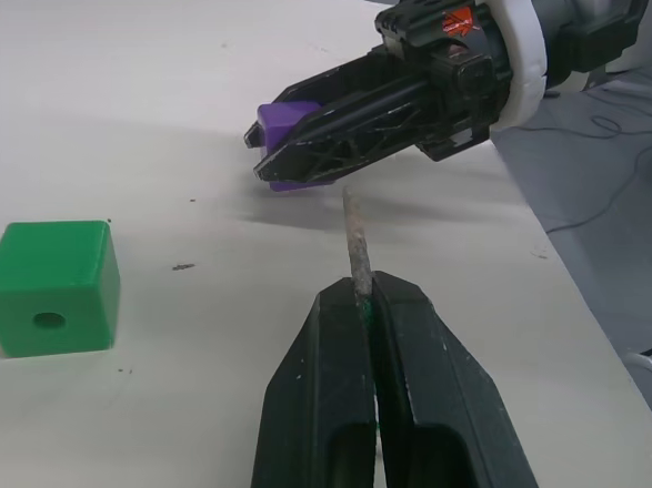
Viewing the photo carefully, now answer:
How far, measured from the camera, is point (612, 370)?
158mm

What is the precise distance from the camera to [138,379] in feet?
0.41

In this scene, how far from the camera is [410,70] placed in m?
0.17

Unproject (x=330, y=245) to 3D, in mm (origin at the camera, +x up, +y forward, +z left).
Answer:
(-1, 184, -2)

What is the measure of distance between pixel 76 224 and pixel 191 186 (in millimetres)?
75

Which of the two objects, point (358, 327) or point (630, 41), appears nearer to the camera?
point (358, 327)

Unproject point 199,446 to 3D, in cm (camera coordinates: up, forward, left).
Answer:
(-5.3, 11.5, 3.3)

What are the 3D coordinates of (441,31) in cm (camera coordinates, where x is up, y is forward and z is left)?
(7.7, 15.9, -4.2)

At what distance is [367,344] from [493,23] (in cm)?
14.3

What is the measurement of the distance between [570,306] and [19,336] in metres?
0.20

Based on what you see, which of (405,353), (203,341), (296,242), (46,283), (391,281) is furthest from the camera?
(296,242)

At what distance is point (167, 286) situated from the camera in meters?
0.15

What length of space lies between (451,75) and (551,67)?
5.2 cm

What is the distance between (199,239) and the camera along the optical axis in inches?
6.94

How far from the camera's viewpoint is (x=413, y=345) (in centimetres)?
6.9

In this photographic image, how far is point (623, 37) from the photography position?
0.17 m

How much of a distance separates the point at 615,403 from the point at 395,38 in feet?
0.51

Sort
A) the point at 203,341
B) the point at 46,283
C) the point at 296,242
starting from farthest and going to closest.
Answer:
the point at 296,242 > the point at 203,341 > the point at 46,283

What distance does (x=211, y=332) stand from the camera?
143 millimetres

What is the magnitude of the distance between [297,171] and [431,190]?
3.62 inches

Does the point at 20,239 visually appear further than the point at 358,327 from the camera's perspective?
Yes

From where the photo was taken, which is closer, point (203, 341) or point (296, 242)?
point (203, 341)

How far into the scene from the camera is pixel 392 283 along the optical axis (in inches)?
3.43
